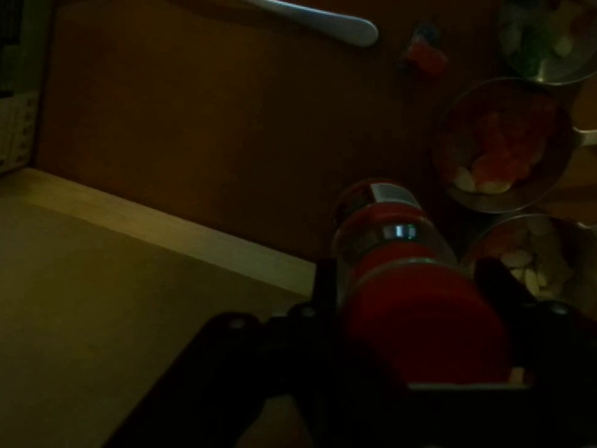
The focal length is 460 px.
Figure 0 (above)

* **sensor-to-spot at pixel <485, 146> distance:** 256 mm
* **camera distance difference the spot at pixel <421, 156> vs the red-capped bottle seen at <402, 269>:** 138 mm
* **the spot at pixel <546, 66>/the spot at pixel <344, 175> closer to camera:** the spot at pixel <546, 66>
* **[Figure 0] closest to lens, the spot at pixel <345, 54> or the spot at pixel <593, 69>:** the spot at pixel <593, 69>
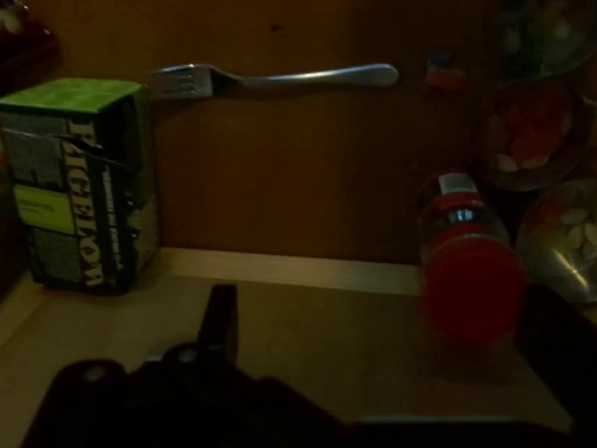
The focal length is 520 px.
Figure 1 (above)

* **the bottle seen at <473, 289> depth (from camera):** 258 mm
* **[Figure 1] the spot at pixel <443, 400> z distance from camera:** 296 mm
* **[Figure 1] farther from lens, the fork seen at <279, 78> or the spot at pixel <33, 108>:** the fork seen at <279, 78>
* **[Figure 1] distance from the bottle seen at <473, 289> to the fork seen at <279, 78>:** 199 mm
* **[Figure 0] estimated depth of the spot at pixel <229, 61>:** 270 mm
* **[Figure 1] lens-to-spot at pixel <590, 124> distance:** 326 mm
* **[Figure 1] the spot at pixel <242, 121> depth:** 387 mm
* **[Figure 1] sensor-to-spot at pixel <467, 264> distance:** 254 mm
